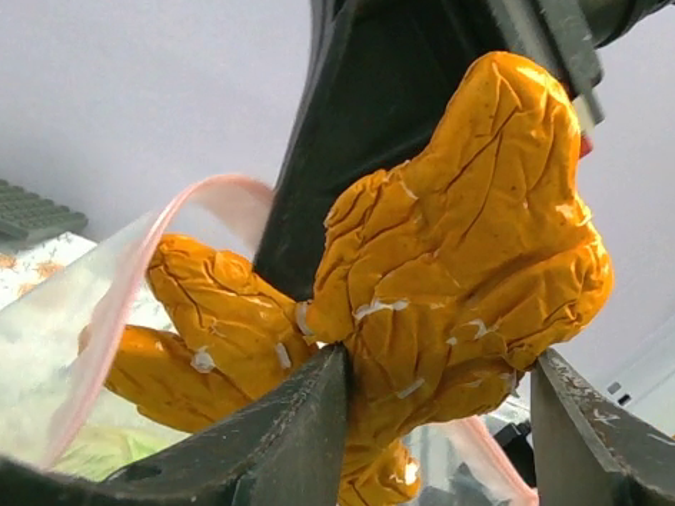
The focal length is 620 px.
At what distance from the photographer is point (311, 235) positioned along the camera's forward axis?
16.2 centimetres

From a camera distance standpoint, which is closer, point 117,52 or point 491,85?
point 491,85

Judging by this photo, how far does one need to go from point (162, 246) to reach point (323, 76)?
57mm

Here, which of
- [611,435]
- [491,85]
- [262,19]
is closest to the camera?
[611,435]

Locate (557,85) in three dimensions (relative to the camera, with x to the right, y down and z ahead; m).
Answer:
(0.043, -0.033, 0.116)

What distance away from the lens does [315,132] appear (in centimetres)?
15.9

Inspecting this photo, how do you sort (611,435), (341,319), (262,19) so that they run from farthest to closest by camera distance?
(262,19) → (341,319) → (611,435)

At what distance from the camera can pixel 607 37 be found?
17.8 cm

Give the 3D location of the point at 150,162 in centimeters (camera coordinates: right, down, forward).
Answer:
(-19.1, -9.4, 69.2)

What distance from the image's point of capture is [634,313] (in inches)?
26.75

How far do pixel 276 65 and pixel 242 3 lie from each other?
62 millimetres

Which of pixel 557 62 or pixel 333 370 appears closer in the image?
pixel 333 370

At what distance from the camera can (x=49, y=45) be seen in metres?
0.656

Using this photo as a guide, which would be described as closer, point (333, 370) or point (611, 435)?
point (611, 435)

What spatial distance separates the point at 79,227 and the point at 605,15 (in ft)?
2.120

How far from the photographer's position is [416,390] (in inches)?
5.24

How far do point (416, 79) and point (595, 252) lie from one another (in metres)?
0.070

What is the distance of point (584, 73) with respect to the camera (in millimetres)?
149

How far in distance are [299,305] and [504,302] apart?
0.055 meters

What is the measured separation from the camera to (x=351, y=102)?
160 millimetres

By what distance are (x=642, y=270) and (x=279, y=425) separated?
26.27 inches

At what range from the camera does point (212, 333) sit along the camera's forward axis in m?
0.150

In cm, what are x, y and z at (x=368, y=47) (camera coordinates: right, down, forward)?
(0.8, -5.2, 15.9)
